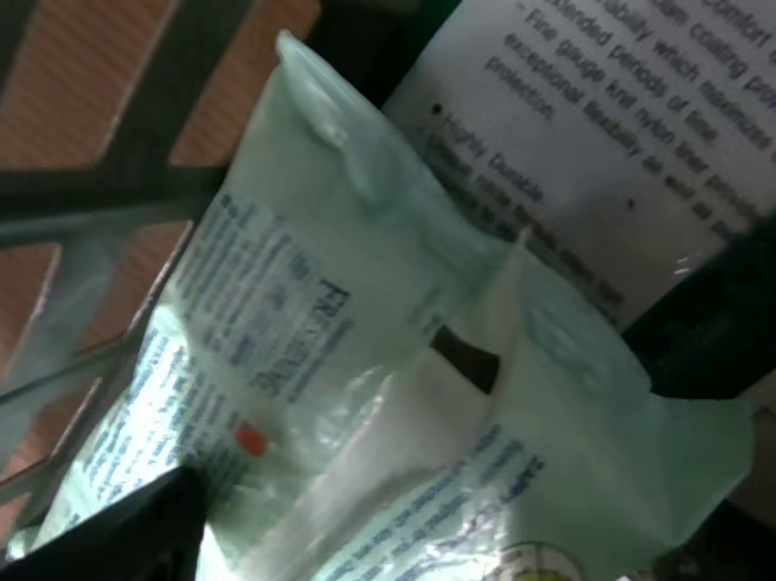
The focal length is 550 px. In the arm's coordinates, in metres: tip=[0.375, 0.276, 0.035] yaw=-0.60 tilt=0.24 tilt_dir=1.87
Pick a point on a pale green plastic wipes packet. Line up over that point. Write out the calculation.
Pale green plastic wipes packet: at (419, 489)
Going straight down, the gripper lands at: (412, 497)
Gap right in the picture ≈ 0.006 m
Gap up in the picture ≈ 0.018 m
Picture right, in the arm's axes = (cos(yaw), sin(yaw)) = (cos(-0.60), sin(-0.60)) = (0.825, -0.565)
Picture up, in the arm's axes = (-sin(yaw), cos(yaw)) = (0.565, 0.825)
Move = gap right · picture right + gap up · picture up = 0.006 · (0.825, -0.565) + 0.018 · (0.565, 0.825) = (0.015, 0.011) m
New position = tip + move = (0.375, 0.276) + (0.015, 0.011) = (0.390, 0.287) m
Length of the move = √(0.015² + 0.011²) = 0.019 m
Lined up to begin with (within 0.02 m)? 0.019 < 0.02, so yes
